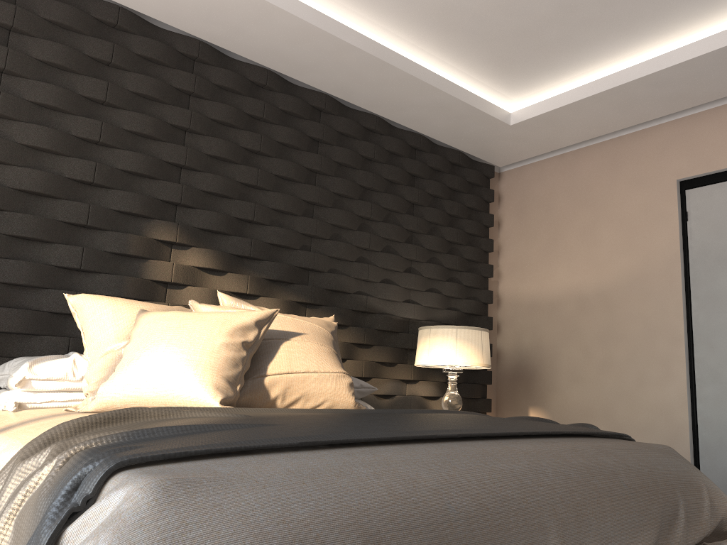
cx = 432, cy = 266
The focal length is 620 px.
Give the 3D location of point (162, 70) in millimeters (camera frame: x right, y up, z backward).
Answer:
(-1357, 988, -3151)

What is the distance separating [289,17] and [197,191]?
982mm

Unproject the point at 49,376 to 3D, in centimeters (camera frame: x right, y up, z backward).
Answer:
(-135, -39, -221)

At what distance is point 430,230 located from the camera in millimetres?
4364

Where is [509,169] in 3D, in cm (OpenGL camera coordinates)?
(62, 78, -501)

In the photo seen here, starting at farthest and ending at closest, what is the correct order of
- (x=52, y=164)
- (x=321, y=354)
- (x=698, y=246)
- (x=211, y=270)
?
(x=698, y=246)
(x=211, y=270)
(x=52, y=164)
(x=321, y=354)

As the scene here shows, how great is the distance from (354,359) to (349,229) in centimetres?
80

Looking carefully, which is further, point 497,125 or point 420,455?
point 497,125

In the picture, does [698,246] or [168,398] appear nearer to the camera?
[168,398]

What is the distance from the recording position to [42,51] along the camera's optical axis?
9.04 feet

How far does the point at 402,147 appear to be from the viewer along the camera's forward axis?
166 inches

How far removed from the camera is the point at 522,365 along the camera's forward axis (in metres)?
4.59

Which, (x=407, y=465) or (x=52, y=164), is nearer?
(x=407, y=465)

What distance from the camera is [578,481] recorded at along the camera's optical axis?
1517 millimetres

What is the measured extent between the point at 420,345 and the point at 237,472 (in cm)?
265

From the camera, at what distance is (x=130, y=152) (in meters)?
2.96

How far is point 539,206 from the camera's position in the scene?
4721mm

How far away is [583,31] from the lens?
342 centimetres

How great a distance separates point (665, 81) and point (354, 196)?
6.38 ft

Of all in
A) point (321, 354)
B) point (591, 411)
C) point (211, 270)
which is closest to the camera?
point (321, 354)

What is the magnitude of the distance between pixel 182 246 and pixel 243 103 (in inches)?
35.0

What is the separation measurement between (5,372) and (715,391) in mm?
3508

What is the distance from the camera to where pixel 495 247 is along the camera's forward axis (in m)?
4.95
